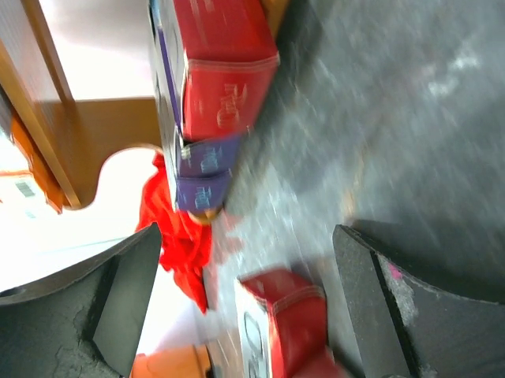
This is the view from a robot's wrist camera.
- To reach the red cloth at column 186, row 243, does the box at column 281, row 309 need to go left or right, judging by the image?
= left
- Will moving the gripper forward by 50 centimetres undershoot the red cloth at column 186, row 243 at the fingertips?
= Nope.
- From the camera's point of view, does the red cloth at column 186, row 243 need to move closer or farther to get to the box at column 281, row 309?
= closer
